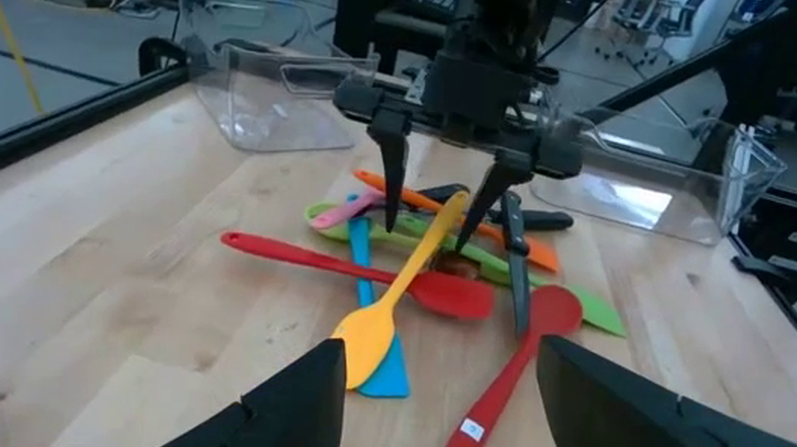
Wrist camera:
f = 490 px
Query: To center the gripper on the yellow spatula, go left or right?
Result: left
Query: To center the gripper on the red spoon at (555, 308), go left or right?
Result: right
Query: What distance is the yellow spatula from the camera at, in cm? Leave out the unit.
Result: 32.4
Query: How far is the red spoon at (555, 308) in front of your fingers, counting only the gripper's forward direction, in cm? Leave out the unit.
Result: 24.7
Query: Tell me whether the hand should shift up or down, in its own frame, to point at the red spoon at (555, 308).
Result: down
